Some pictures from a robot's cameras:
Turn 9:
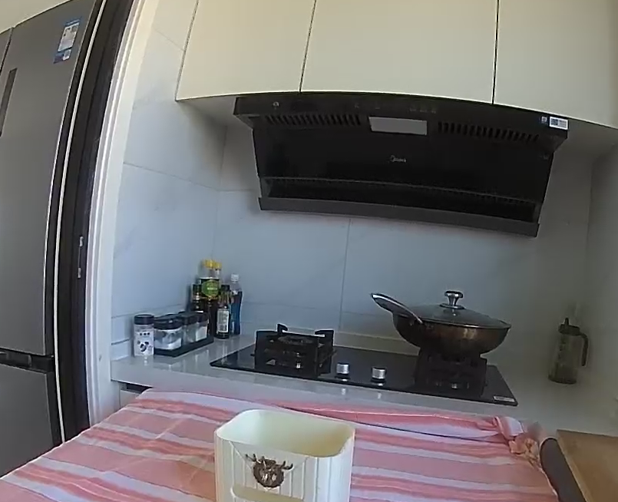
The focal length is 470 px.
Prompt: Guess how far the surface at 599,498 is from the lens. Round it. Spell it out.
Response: forty-five centimetres

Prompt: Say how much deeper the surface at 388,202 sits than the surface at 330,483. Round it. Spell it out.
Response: ninety-three centimetres

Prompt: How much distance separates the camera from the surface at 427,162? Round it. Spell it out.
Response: one hundred thirty-two centimetres

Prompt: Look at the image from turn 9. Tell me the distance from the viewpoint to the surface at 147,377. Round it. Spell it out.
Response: one hundred seven centimetres

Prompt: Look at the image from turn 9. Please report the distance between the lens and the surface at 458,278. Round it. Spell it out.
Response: one hundred forty-four centimetres

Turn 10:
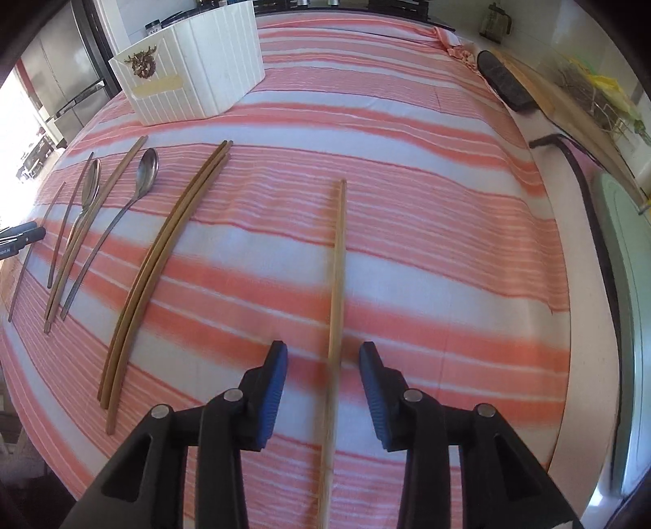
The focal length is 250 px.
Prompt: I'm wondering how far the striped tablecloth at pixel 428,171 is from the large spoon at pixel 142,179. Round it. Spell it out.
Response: twenty-three centimetres

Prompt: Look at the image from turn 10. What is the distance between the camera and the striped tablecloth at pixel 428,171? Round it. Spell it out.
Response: sixteen centimetres

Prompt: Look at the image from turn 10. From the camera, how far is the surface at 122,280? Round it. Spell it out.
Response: fourteen centimetres

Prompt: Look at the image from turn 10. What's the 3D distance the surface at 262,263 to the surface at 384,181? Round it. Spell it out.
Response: ten centimetres

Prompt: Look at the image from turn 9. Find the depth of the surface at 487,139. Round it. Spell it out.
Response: one hundred twenty-one centimetres

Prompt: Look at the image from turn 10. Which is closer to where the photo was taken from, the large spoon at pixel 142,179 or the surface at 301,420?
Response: the surface at 301,420

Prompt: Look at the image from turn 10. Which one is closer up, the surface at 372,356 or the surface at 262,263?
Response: the surface at 372,356

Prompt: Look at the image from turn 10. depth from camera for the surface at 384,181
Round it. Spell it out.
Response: sixteen centimetres

